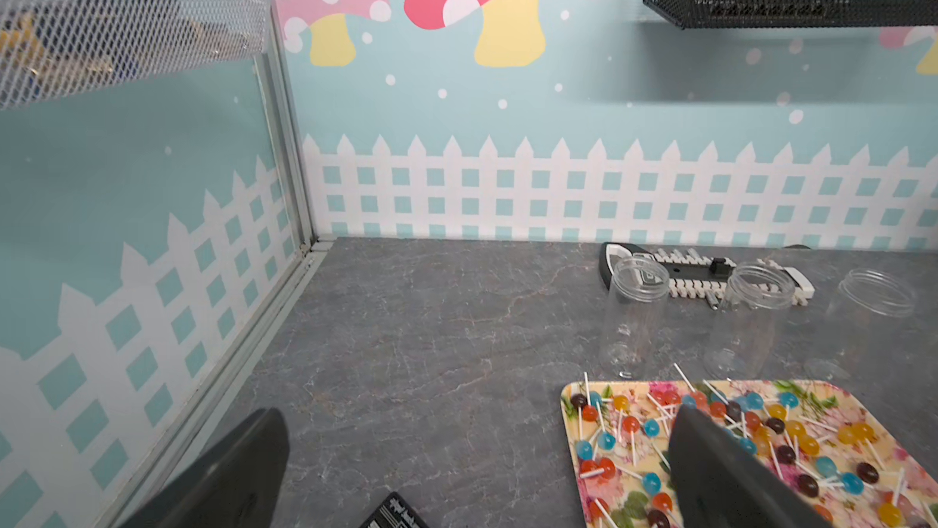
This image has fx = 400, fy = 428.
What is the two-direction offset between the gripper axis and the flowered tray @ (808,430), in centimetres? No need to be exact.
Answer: You'd move 31 cm right and 25 cm down.
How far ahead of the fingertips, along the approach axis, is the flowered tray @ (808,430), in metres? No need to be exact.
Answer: 0.18 m forward.
